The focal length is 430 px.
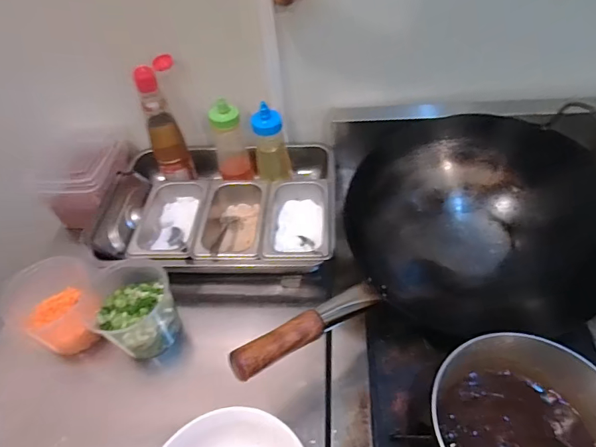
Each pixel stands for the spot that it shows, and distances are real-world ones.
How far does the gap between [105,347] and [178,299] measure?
5.31 inches

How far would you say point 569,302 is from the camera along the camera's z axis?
0.592 m

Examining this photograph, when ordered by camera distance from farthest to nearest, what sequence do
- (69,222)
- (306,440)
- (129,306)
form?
(69,222), (129,306), (306,440)

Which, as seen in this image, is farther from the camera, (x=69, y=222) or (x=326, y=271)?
(x=69, y=222)

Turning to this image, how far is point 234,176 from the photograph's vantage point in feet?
2.560

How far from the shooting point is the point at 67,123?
85.5 cm

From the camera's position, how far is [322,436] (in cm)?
52.0

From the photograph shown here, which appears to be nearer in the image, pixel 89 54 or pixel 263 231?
pixel 263 231

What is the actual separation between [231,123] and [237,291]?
11.08 inches

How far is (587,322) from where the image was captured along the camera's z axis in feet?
1.921

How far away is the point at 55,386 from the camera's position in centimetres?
61.7

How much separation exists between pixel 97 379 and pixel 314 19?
0.647m

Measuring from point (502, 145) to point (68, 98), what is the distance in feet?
2.626

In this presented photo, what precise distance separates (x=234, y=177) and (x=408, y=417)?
1.588ft

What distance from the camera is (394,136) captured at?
731mm

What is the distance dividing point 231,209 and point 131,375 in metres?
0.314

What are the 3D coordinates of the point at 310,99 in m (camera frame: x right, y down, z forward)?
(0.023, -0.218, 0.748)

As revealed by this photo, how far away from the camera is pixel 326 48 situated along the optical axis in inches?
27.87

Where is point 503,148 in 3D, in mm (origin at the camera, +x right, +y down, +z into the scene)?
(333, -122, 690)

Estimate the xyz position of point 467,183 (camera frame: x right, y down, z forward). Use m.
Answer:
(0.284, -0.067, 0.713)

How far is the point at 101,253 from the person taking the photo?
67.2 cm

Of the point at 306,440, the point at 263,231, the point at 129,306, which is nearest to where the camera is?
the point at 306,440

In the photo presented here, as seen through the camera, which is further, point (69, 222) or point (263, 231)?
point (69, 222)
